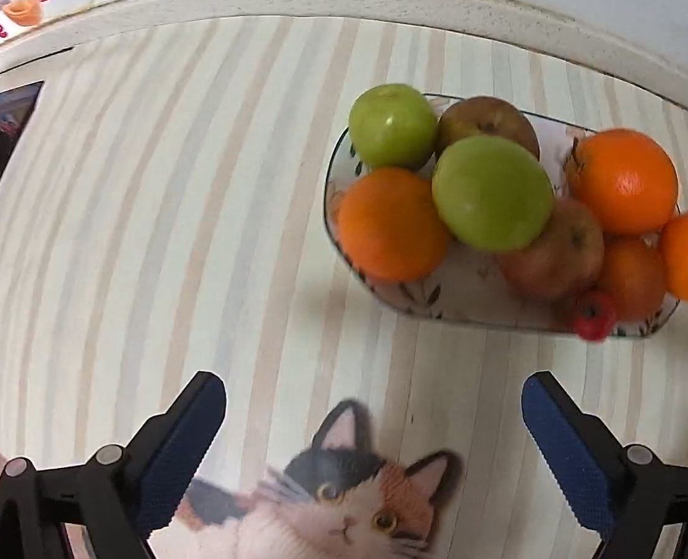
Q: what is distance of point (669,112) to the camera
A) 10.4 inches B) 16.4 inches
A: A
Q: what is distance of point (236,476) to the camera
A) 18.4 inches B) 8.4 inches C) 12.4 inches
A: B
Q: what is distance of point (336,502) to the camera
A) 8.1 inches B) 3.8 inches
A: A
Q: what is distance of point (421,188) to the camera
A) 4.7 inches B) 7.4 inches C) 11.7 inches D) 18.6 inches
A: B
